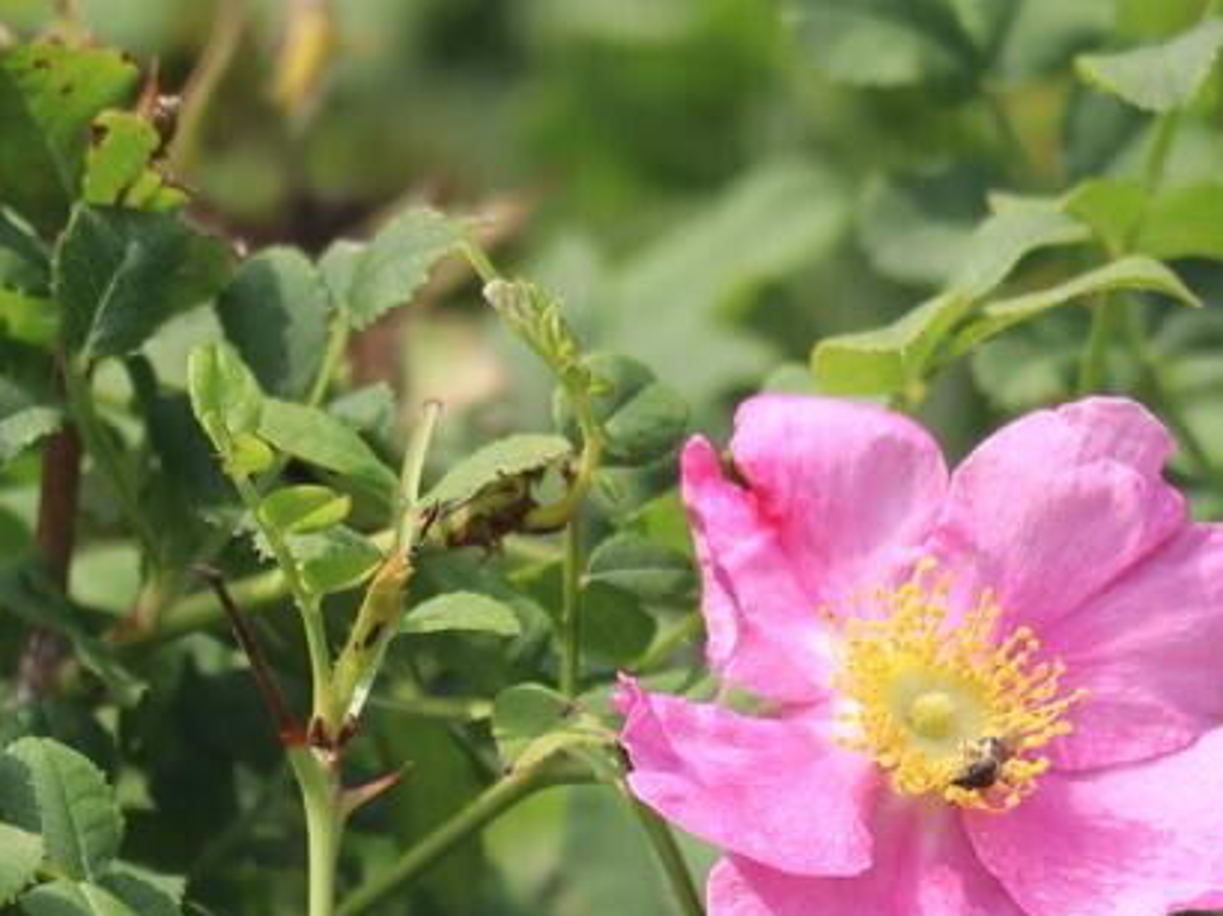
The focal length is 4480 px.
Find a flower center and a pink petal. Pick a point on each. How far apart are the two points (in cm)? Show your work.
Flower center: at (950, 696), depth ≈ 37.9 cm
Pink petal: at (1158, 830), depth ≈ 37.2 cm
Offset in the image plane ≈ 2.1 cm
Depth offset = 37.9 − 37.2 = 0.7 cm
Distance = √(offset in the image plane² + depth offset²) = √(2.1² + 0.7²) = 2.2 cm
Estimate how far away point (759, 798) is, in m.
0.36
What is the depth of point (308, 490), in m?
0.34
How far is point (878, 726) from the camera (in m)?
0.37
